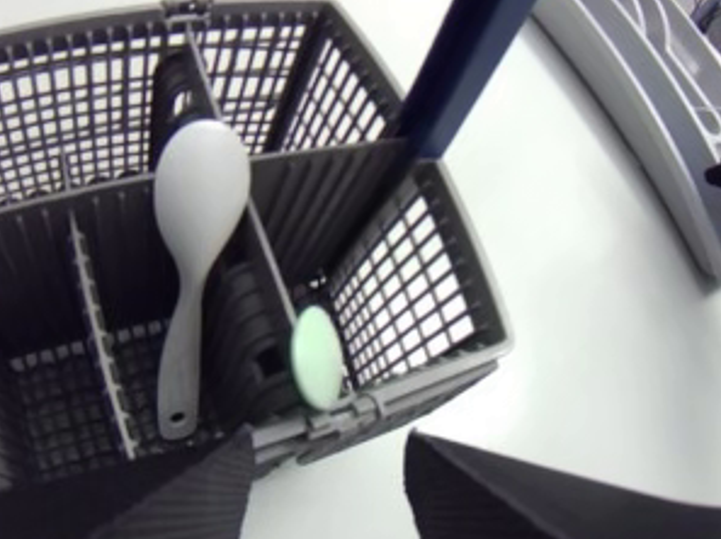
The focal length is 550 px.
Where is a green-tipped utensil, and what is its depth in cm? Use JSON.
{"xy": [309, 353], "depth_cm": 12.0}
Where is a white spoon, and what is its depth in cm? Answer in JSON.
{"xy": [195, 212], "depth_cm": 14.3}
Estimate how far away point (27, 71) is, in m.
0.159
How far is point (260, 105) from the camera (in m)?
0.234
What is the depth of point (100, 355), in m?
0.126
